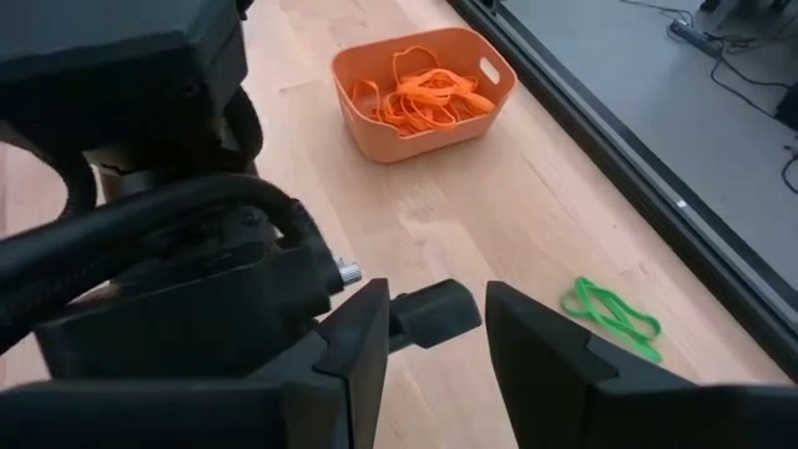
The orange basket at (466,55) lies roughly 13.8 inches from the fingertips.
